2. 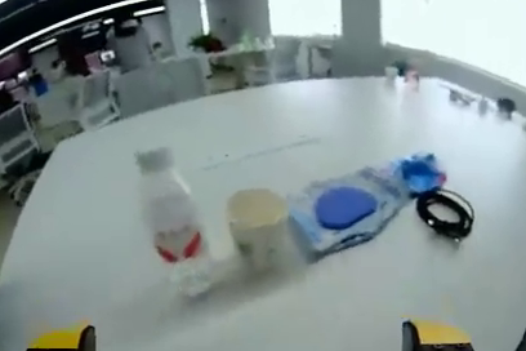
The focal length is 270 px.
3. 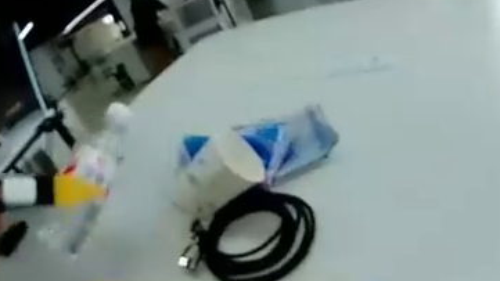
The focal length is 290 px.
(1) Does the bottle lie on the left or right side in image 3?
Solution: Left
